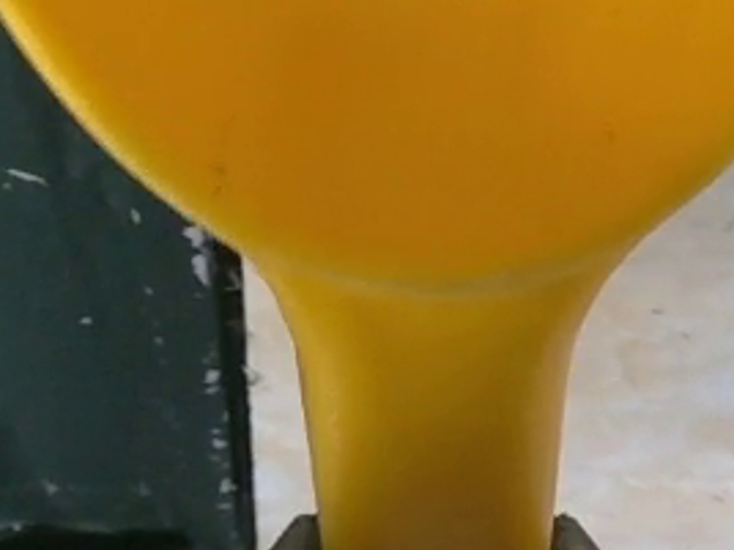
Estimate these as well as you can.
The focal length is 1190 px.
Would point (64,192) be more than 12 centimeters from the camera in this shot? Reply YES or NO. YES
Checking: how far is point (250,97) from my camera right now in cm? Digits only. 8
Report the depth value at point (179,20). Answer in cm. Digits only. 8
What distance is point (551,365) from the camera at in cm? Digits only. 10
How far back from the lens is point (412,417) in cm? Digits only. 10
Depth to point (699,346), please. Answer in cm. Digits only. 21
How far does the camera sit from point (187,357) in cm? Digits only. 21
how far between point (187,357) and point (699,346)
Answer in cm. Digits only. 9
